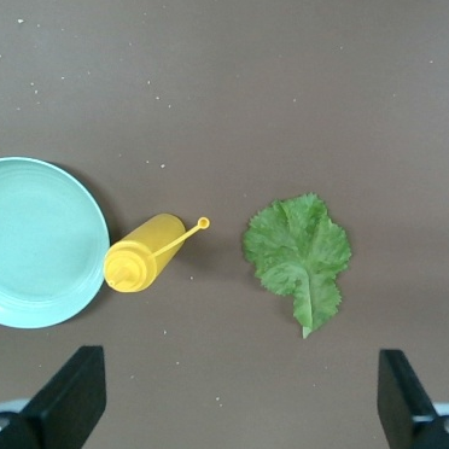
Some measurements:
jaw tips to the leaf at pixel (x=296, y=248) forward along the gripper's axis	37.5 cm
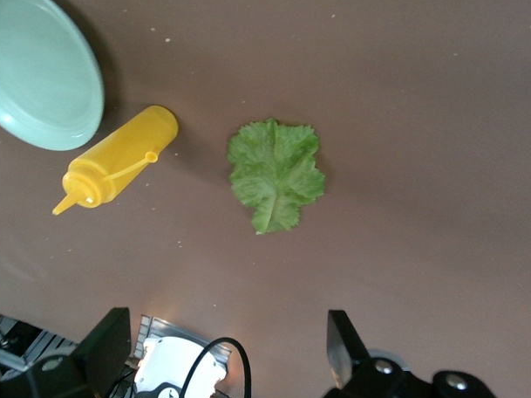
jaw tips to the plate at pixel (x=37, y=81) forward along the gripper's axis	27.4 cm
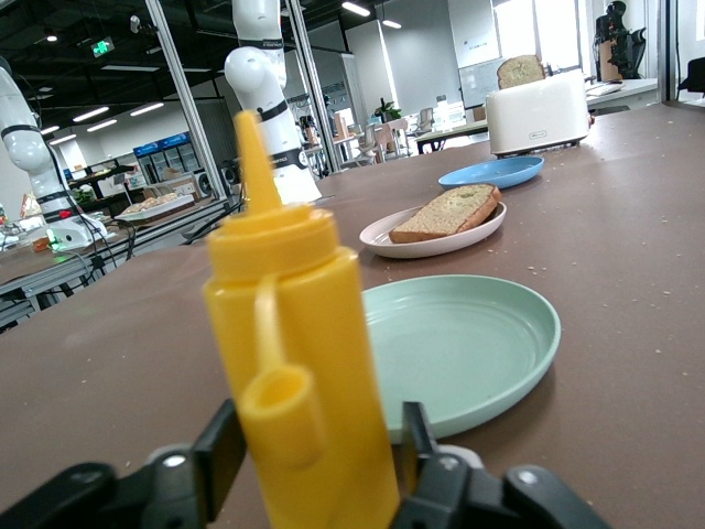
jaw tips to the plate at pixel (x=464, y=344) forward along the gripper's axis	14.5 cm
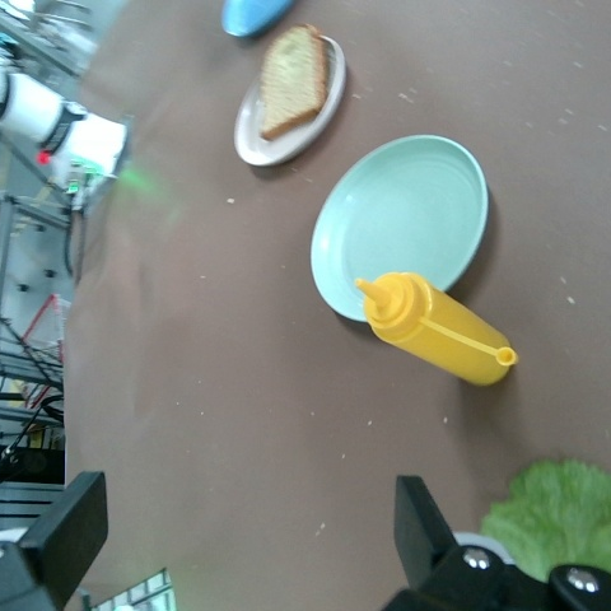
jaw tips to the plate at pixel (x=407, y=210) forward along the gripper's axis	35.7 cm
